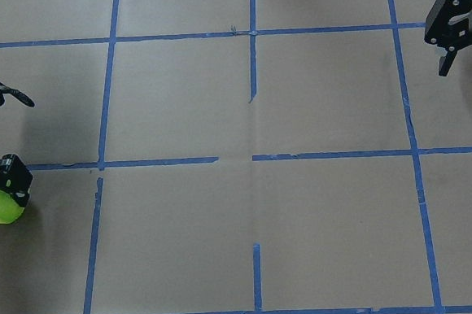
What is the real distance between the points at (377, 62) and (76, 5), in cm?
54.5
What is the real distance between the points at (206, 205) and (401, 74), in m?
0.388
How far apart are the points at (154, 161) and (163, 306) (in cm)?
22.7
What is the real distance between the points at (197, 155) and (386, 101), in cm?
31.5
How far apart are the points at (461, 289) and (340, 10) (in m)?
0.503
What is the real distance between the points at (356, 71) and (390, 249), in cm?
30.4
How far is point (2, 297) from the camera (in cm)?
81.1
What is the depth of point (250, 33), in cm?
98.3
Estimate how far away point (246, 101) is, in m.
0.928
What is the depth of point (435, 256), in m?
0.806
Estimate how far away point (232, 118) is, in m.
0.915
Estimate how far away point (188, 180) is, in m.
0.872
